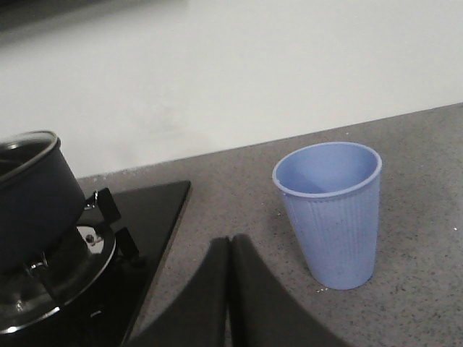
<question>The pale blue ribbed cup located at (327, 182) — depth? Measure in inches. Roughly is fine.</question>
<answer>Depth: 12in.</answer>
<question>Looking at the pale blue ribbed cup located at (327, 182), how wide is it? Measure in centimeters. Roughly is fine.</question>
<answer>It's about 7cm across.</answer>
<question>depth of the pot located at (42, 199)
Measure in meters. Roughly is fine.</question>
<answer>I'd estimate 0.35m.</answer>
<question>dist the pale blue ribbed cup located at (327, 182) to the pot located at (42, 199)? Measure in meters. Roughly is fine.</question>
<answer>My estimate is 0.27m.</answer>
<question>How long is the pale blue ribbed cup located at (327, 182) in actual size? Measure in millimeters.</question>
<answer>It comes to about 120mm.</answer>
